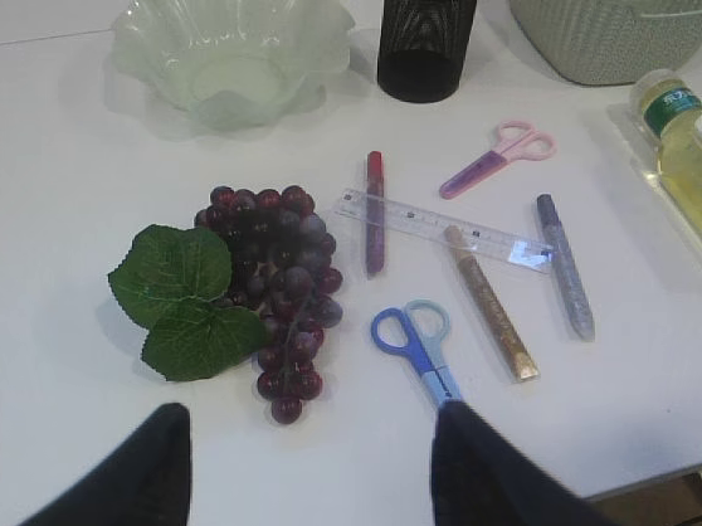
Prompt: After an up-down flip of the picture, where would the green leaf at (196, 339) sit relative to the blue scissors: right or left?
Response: Left.

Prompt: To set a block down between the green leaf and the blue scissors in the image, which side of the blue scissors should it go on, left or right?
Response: Left.

